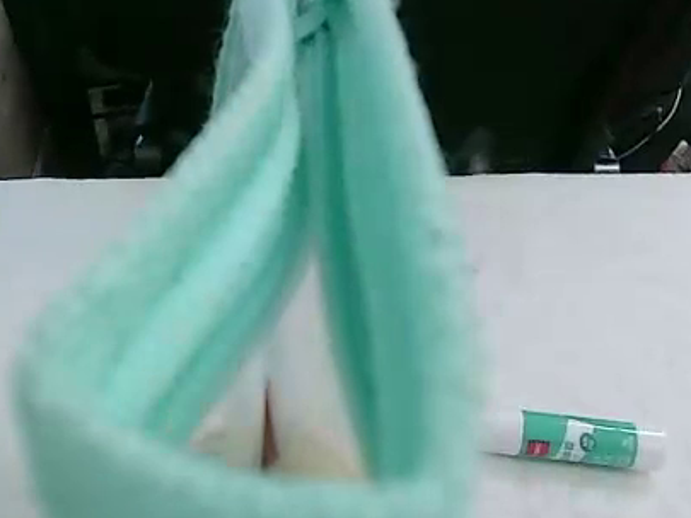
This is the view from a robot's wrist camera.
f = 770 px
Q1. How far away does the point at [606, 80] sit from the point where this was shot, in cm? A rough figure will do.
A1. 58cm

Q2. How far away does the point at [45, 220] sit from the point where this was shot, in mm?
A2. 473mm

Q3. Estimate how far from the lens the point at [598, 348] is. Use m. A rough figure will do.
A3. 0.40m

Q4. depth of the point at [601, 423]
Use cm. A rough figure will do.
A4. 34cm

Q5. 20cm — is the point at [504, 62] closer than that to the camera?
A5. No

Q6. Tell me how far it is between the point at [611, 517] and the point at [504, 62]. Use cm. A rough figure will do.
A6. 34cm

